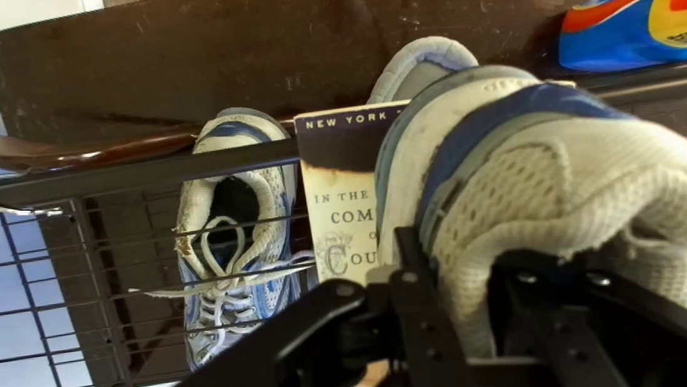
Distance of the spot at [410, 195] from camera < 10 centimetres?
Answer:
no
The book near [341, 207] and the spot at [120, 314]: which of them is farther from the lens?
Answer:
the spot at [120, 314]
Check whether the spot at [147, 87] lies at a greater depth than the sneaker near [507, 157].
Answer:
yes
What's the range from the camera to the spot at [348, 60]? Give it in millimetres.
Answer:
547 millimetres
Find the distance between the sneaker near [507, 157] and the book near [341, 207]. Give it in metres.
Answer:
0.127 metres
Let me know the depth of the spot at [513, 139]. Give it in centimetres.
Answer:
11.5 centimetres
